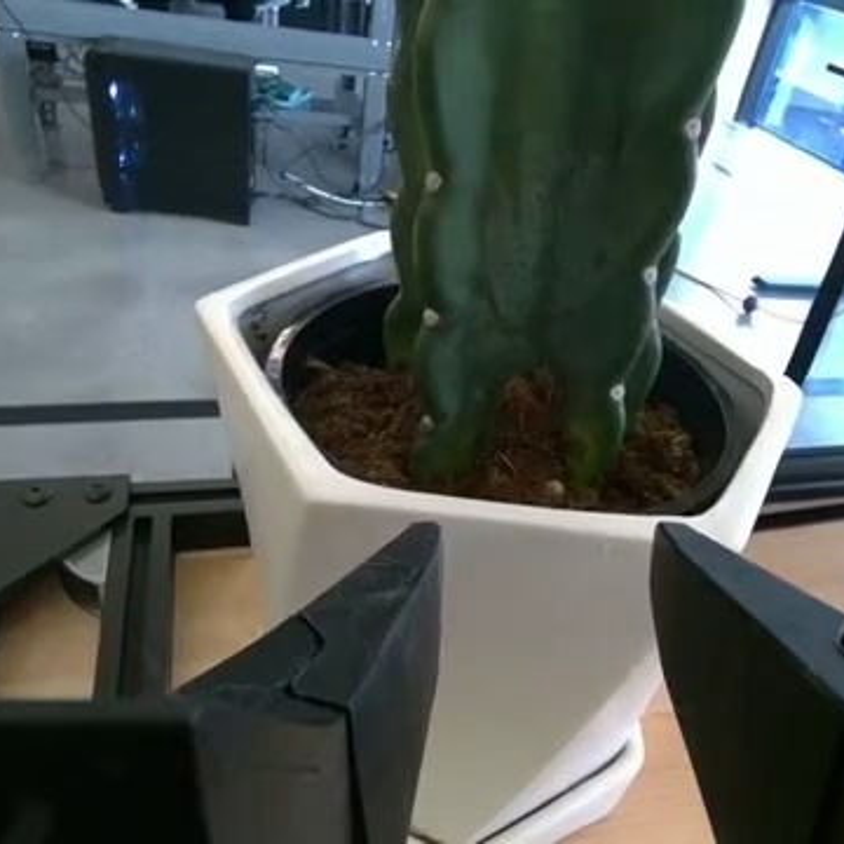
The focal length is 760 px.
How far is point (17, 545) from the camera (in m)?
0.256
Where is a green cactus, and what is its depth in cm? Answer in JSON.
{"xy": [545, 212], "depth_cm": 14.3}
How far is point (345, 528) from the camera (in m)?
0.133
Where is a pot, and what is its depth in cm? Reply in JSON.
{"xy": [500, 563], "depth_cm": 14.0}
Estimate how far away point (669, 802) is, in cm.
25.1
